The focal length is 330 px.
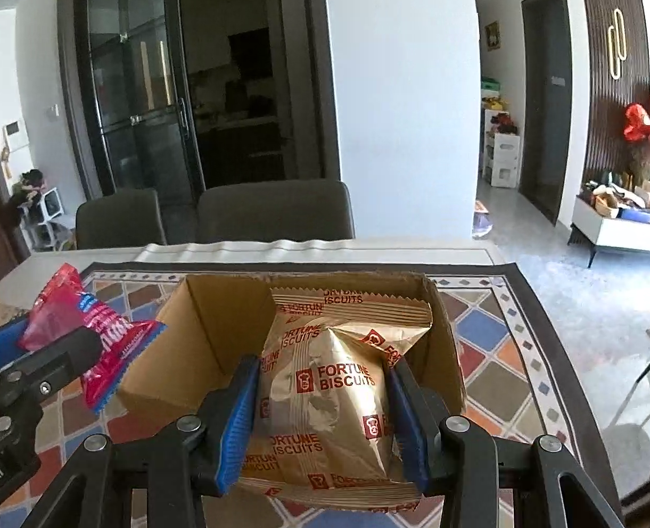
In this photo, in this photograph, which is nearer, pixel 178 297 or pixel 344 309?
pixel 344 309

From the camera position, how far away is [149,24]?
3.805ft

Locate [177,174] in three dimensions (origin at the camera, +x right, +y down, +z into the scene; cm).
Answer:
(-79.1, -48.7, 159.8)

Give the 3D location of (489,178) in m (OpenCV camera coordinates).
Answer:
(1.775, -0.937, 3.153)

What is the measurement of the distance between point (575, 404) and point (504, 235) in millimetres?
2215

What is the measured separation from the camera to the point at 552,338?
370mm

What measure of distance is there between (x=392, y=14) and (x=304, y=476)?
4.588 feet

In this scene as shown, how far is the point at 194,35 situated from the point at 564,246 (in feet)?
13.100

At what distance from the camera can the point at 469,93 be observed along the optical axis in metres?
1.107

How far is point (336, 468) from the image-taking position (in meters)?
0.082

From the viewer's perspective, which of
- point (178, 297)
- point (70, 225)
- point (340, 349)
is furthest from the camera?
point (70, 225)

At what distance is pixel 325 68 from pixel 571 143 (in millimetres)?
2019

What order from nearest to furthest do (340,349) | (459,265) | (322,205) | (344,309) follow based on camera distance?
(340,349) < (344,309) < (459,265) < (322,205)

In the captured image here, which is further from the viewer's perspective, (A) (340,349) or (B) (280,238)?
(B) (280,238)

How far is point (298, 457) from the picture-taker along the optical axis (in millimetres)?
85

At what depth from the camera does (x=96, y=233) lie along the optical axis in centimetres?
85.8

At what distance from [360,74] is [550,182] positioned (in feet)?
7.784

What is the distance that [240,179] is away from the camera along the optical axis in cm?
336.9

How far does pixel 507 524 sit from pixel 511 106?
380.8 centimetres

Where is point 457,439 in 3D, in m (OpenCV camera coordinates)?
(0.032, 0.042, 0.066)

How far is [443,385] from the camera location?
207 mm

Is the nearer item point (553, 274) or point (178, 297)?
point (178, 297)

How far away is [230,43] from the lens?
2765 millimetres
